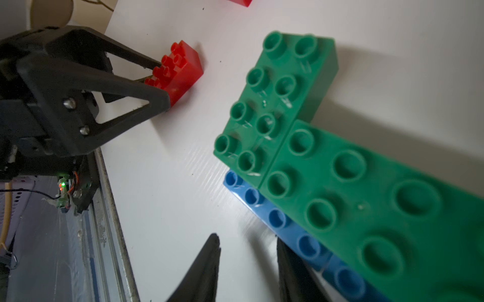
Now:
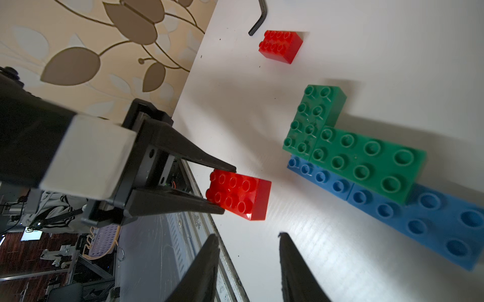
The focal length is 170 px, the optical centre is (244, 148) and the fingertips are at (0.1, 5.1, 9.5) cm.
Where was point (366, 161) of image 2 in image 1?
[391, 225]
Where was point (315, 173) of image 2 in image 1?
[270, 207]
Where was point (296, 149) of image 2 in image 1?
[235, 161]
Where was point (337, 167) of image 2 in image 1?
[319, 226]
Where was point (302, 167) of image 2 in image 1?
[247, 190]
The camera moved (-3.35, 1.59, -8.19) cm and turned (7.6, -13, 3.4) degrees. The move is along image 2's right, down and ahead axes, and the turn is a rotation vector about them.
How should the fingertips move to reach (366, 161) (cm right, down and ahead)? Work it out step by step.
Same point in image 1: (391, 225)
Lens distortion: small
Without the rotation = (391, 225) rotated by (-7.6, 13, -3.4) degrees = (504, 269)
Parallax in x = 504 - 366 = 138 px
Pixels from centre = 504 - 244 = 260 px
Depth = (focal length * move right - pixels from centre * move ahead) / parallax = (170 * (-3.35) - 260 * (-8.19)) / 138 = (-569.5 - (-2129.4)) / 138 = 1559.9 / 138 = 11.3 cm
Right of the camera = (x - centre x) * depth / focal length = (366 - 244) * 11.3 / 170 = 8.1 cm
Down from the camera = (y - centre y) * depth / focal length = (161 - 148) * 11.3 / 170 = 0.9 cm
Offset = (right, down, depth) - fingertips = (8.1, 0.9, 11.3) - (0.1, 5.1, 9.5) = (8.0, -4.2, 1.8) cm
Would closing now pinch that exact spot? no
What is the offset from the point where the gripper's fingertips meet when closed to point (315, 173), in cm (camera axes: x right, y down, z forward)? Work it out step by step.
Same point in image 1: (270, 207)
Lens distortion: small
Without the rotation = (270, 207) rotated by (-7.6, 13, -3.4) degrees = (319, 236)
Parallax in y = 236 - 173 = 63 px
Pixels from centre = 236 - 148 = 88 px
Depth = (focal length * move down - pixels from centre * move ahead) / parallax = (170 * 1.59 - 88 * (-8.19)) / 63 = (270.3 - (-720.72)) / 63 = 991.02 / 63 = 15.7 cm
Right of the camera ~ 6.6 cm
Down from the camera ~ 2.1 cm
Offset = (right, down, depth) - fingertips = (6.6, 2.1, 15.7) - (0.1, 5.1, 9.5) = (6.5, -3.0, 6.2) cm
Would closing now pinch that exact spot? no
